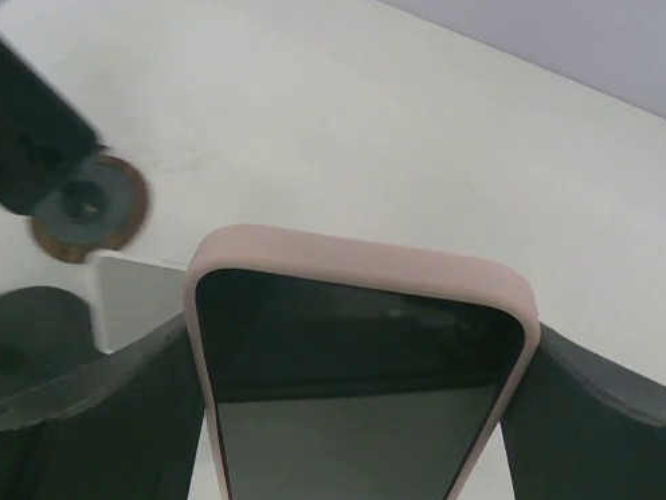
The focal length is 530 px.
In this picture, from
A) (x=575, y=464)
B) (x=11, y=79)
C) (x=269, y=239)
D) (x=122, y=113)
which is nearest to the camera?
(x=575, y=464)

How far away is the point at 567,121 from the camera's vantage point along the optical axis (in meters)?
0.45

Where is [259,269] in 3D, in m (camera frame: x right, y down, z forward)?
(-0.014, 0.004, 0.103)

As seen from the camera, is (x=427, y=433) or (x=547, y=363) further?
(x=427, y=433)

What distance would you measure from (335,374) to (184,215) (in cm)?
32.7

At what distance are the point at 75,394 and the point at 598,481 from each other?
83mm

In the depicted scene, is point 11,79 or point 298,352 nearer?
point 298,352

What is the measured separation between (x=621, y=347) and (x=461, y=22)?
31.5cm

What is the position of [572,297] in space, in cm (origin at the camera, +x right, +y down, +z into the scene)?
(18.0, 3.6, 38.4)

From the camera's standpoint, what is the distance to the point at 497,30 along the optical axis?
0.46 metres

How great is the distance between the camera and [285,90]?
469 millimetres

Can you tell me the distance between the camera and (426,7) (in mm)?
487

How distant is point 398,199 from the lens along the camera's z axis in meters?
0.42

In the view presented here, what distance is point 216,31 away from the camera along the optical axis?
50.0cm

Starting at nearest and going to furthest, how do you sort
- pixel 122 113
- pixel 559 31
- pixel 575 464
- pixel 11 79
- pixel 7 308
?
pixel 575 464
pixel 11 79
pixel 7 308
pixel 559 31
pixel 122 113

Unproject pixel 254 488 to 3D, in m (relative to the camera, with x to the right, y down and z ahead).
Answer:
(-0.025, 0.075, 0.166)

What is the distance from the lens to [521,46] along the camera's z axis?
1.522 feet

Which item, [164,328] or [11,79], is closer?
[164,328]

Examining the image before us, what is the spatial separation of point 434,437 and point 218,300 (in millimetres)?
67

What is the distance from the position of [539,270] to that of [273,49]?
309mm

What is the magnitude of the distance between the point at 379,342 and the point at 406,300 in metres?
0.01

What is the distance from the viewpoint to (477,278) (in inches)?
3.99

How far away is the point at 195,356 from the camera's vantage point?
4.84 inches
